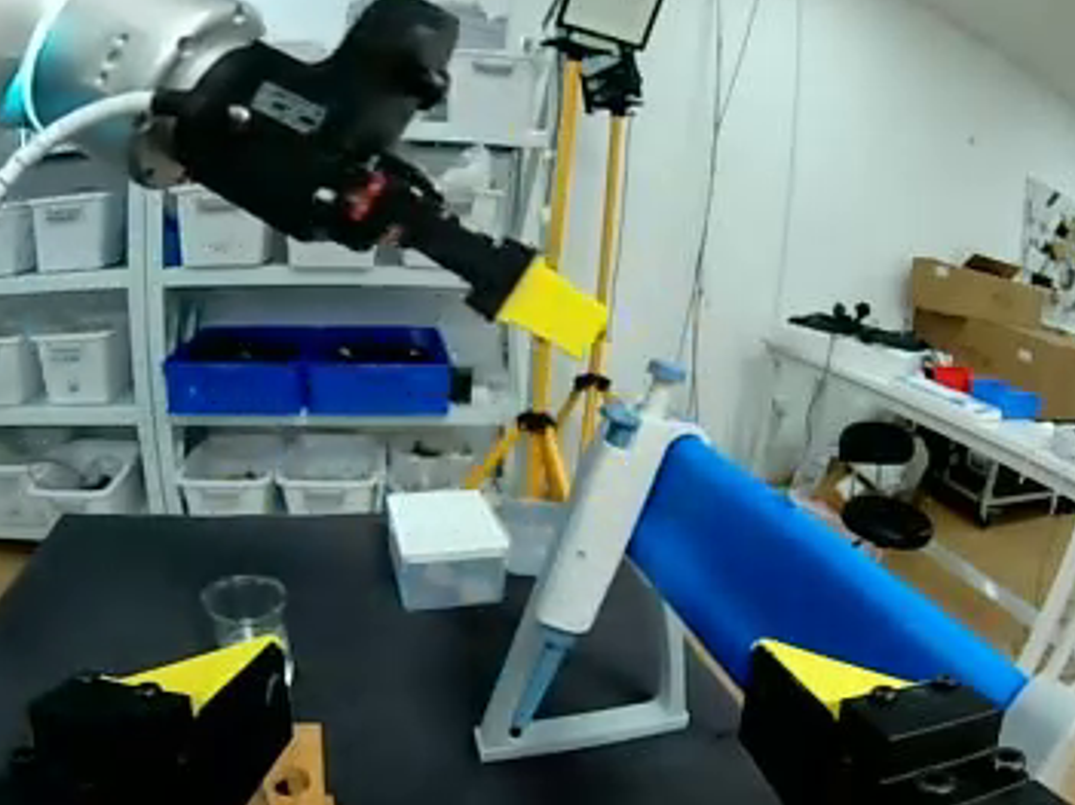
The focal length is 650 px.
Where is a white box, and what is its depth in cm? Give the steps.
Pixel: (442, 534)
Edges: (394, 554), (506, 544)
Size in the image = sqrt((506 - 394)^2 + (554 - 544)^2) = 112 px
Actual size: about 10.6 cm
Depth = focal length * actual size / size in the image = 650 * 10.6 / 112 = 61.5 cm
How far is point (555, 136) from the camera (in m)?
1.695
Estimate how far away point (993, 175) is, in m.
2.851
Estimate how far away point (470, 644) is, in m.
0.553
